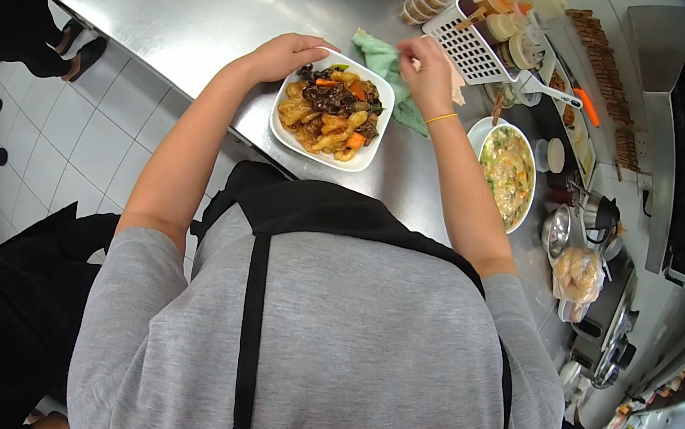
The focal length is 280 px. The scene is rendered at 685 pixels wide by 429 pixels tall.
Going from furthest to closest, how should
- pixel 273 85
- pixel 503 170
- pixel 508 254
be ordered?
pixel 503 170
pixel 273 85
pixel 508 254

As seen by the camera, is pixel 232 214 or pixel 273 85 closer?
pixel 232 214

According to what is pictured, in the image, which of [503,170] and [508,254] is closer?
[508,254]

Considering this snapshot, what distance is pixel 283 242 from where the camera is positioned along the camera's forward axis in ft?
0.532

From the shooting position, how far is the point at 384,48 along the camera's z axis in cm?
34.3

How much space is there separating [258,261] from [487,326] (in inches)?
6.70

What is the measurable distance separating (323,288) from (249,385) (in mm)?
68

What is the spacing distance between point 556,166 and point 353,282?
0.657 m

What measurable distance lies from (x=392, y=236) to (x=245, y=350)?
0.136 metres

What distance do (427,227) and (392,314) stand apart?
13.13 inches

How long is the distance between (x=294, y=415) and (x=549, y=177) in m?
0.801

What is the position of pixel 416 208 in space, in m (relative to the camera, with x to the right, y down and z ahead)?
(0.131, -0.011, 0.480)

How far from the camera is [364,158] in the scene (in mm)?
371

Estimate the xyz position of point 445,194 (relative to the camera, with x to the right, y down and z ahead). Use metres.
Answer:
(0.135, -0.026, 0.343)

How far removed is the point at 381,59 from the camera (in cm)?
34.9

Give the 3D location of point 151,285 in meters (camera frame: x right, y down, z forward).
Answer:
(-0.132, 0.049, 0.154)

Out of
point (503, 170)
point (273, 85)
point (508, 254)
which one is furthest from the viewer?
point (503, 170)

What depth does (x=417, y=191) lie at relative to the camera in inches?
18.78

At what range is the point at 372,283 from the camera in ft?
0.584

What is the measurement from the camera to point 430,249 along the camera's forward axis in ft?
0.708

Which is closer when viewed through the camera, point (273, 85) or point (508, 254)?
point (508, 254)

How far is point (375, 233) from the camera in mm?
206

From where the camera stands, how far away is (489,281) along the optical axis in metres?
0.266
